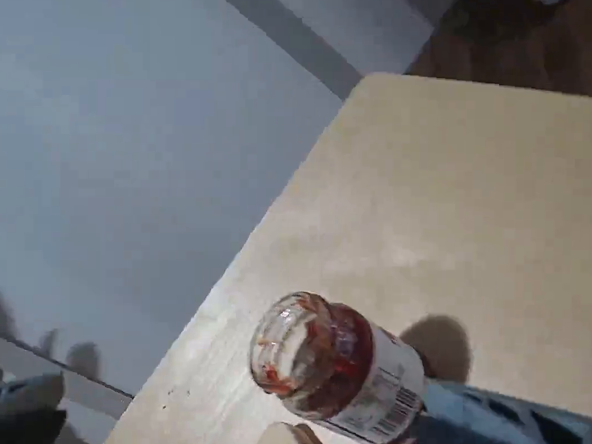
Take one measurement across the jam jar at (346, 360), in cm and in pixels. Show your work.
Real size ≈ 5.2 cm
Endpoints: (318, 422), (366, 318)
Size in pixels = √((366 − 318)² + (422 − 318)²) = 115 px
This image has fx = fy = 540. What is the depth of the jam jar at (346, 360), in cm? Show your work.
Distance = focal length × real size / size in pixels = 540 × 5.2 / 115 = 24.4 cm
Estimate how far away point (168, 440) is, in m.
0.455
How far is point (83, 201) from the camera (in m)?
1.752
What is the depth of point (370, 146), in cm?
44.4
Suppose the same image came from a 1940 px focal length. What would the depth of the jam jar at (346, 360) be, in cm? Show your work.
Distance = focal length × real size / size in pixels = 1940 × 5.2 / 115 = 87.7 cm
